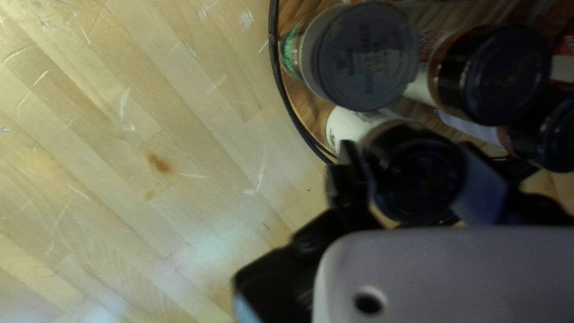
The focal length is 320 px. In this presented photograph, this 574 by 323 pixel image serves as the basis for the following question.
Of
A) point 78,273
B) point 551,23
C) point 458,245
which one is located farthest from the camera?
point 78,273

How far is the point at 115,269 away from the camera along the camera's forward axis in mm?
297

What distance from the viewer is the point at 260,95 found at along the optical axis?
0.259 m

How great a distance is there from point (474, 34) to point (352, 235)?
0.386 feet

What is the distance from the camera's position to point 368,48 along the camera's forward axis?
0.392ft

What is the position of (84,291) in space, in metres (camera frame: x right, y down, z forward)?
(-0.189, 0.128, 0.301)

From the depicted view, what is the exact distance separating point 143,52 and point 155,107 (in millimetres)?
42

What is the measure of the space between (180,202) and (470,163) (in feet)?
0.751

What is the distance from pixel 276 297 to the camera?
0.089 metres

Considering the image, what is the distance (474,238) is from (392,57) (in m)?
0.073

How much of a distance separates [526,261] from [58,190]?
309 millimetres

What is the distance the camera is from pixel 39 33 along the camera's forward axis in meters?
0.222

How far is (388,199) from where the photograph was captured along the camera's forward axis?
0.143m

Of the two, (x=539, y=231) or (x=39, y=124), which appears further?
(x=39, y=124)

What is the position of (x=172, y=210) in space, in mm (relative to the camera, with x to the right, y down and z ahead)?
(-99, 48, 284)

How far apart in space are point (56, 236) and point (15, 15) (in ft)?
0.584

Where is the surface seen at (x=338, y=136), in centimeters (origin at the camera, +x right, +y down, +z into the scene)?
(3.5, -1.3, 19.8)

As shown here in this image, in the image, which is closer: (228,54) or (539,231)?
(539,231)

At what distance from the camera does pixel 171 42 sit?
0.235 meters

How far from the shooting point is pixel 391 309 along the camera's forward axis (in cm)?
6.4

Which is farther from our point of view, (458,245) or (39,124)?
(39,124)

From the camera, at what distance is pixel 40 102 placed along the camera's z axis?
0.237 meters

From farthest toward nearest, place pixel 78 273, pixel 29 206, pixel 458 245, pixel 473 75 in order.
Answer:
pixel 78 273, pixel 29 206, pixel 473 75, pixel 458 245
